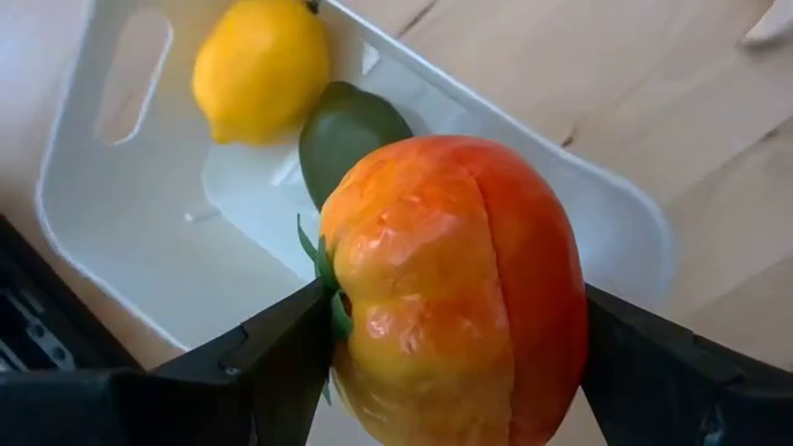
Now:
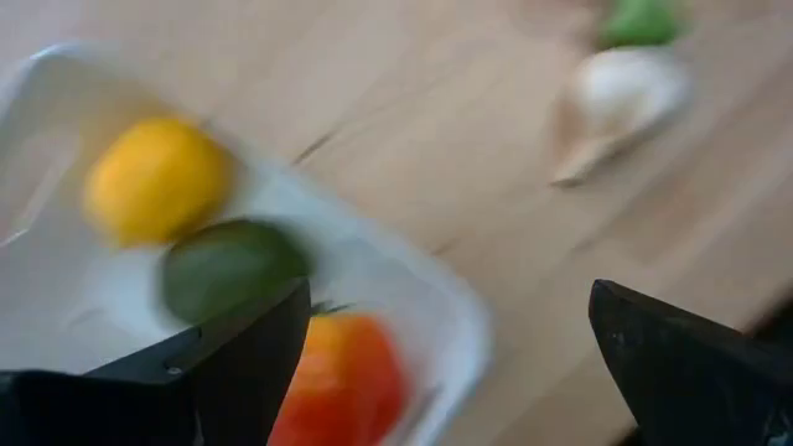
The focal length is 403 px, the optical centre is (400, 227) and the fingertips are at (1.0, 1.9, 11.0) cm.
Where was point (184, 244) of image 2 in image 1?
[308, 125]
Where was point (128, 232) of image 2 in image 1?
[241, 121]
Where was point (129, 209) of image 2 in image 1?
[238, 95]
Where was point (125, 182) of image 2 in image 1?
[232, 61]
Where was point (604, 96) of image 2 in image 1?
out of view
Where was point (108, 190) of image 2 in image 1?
[216, 72]
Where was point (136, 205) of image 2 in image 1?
[245, 89]
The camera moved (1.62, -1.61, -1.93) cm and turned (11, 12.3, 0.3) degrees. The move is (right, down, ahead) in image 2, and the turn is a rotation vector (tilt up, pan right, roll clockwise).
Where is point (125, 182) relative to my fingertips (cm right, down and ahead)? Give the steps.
Same point in image 1: (232, 61)
Lens distortion: small
With the camera's turn undone = (232, 61) rotated by (-11, -12.3, -0.3) degrees = (133, 133)
Disparity in y = 133 - 182 = -49 px
Pixels from centre = 133 - 227 = -94 px
Depth = (focal length * move down - pixels from centre * move ahead) / disparity = (403 * (-1.61) - (-94) * (-1.93)) / (-49) = (-648.83 - 181.42) / (-49) = -830.25 / (-49) = 16.9 cm
Right of the camera ~ -11.7 cm
Down from the camera ~ -1.9 cm
Offset = (right, down, depth) - fingertips = (-11.7, -1.9, 16.9) - (1.0, 1.9, 11.0) = (-12.7, -3.8, 5.9) cm
Between the fingers? no
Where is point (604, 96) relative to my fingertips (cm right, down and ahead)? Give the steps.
Same point in image 1: out of view, so can't triangulate
Estimated depth ~ 18.4 cm
Right of the camera = (x - centre x) * depth / focal length = (604 - 400) * 18.4 / 403 = 9.3 cm
Down from the camera = (y - centre y) * depth / focal length = (96 - 227) * 18.4 / 403 = -6.0 cm
Offset = (right, down, depth) - fingertips = (9.3, -6.0, 18.4) - (1.0, 1.9, 11.0) = (8.3, -7.9, 7.4) cm
Between the fingers? no
